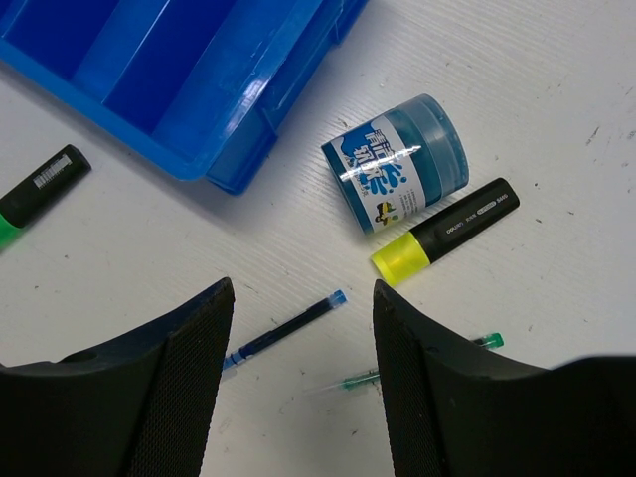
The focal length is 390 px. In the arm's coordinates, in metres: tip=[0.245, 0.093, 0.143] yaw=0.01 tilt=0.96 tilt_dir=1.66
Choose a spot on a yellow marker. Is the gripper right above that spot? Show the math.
Yellow marker: at (445, 231)
Going straight down, the gripper lands at: (329, 280)
Error right in the picture ≈ 0.078 m
Error up in the picture ≈ 0.033 m
Picture right, in the arm's axes = (cos(yaw), sin(yaw)) = (cos(0.01), sin(0.01)) = (1.000, 0.010)
Picture up, in the arm's axes = (-sin(yaw), cos(yaw)) = (-0.010, 1.000)
Move = error right × picture right + error up × picture up = 0.078 × (1.000, 0.010) + 0.033 × (-0.010, 1.000) = (0.078, 0.034) m
Goal = tip + move = (0.245, 0.093) + (0.078, 0.034) = (0.323, 0.127) m
Distance to move = √(0.078² + 0.034²) = 0.085 m
Lined up (within 0.02 m)? 0.085 ≥ 0.02, so no
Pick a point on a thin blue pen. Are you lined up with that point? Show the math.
Thin blue pen: at (283, 332)
Going straight down, the gripper lands at: (329, 280)
Error right in the picture ≈ -0.032 m
Error up in the picture ≈ -0.038 m
Picture right, in the arm's axes = (cos(yaw), sin(yaw)) = (cos(0.01), sin(0.01)) = (1.000, 0.010)
Picture up, in the arm's axes = (-sin(yaw), cos(yaw)) = (-0.010, 1.000)
Move = error right × picture right + error up × picture up = -0.032 × (1.000, 0.010) + (-0.038) × (-0.010, 1.000) = (-0.032, -0.038) m
Goal = tip + move = (0.245, 0.093) + (-0.032, -0.038) = (0.213, 0.055) m
Distance to move = √((-0.032)² + (-0.038)²) = 0.050 m
Lined up (within 0.02 m)? 0.050 ≥ 0.02, so no
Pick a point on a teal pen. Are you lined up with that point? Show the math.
Teal pen: at (358, 379)
Going straight down, the gripper lands at: (329, 280)
Error right in the picture ≈ 0.020 m
Error up in the picture ≈ -0.069 m
Picture right, in the arm's axes = (cos(yaw), sin(yaw)) = (cos(0.01), sin(0.01)) = (1.000, 0.010)
Picture up, in the arm's axes = (-sin(yaw), cos(yaw)) = (-0.010, 1.000)
Move = error right × picture right + error up × picture up = 0.020 × (1.000, 0.010) + (-0.069) × (-0.010, 1.000) = (0.021, -0.069) m
Goal = tip + move = (0.245, 0.093) + (0.021, -0.069) = (0.266, 0.024) m
Distance to move = √(0.021² + (-0.069)²) = 0.072 m
Lined up (within 0.02 m)? 0.072 ≥ 0.02, so no
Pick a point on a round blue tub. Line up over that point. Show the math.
Round blue tub: at (396, 176)
Going straight down, the gripper lands at: (329, 280)
Error right in the picture ≈ 0.042 m
Error up in the picture ≈ 0.060 m
Picture right, in the arm's axes = (cos(yaw), sin(yaw)) = (cos(0.01), sin(0.01)) = (1.000, 0.010)
Picture up, in the arm's axes = (-sin(yaw), cos(yaw)) = (-0.010, 1.000)
Move = error right × picture right + error up × picture up = 0.042 × (1.000, 0.010) + 0.060 × (-0.010, 1.000) = (0.041, 0.060) m
Goal = tip + move = (0.245, 0.093) + (0.041, 0.060) = (0.286, 0.153) m
Distance to move = √(0.041² + 0.060²) = 0.073 m
Lined up already (within 0.02 m)? 0.073 ≥ 0.02, so no
